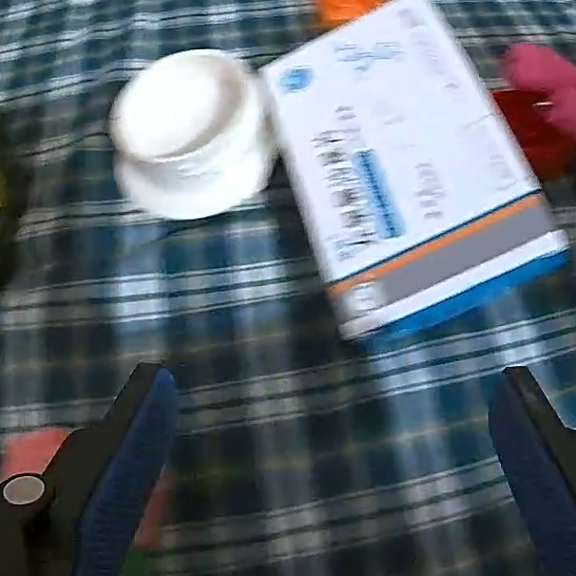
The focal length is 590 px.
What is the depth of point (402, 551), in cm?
13.4
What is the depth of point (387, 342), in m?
0.17
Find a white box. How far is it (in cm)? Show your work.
Pixel: (424, 212)
Edge pixels: (302, 215), (503, 120)
Size in the image = √((503 - 302)² + (215 - 120)²) = 222 px
Actual size ≈ 6.5 cm
Depth = focal length × actual size / size in the image = 590 × 6.5 / 222 = 17.3 cm
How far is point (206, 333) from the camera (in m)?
0.17
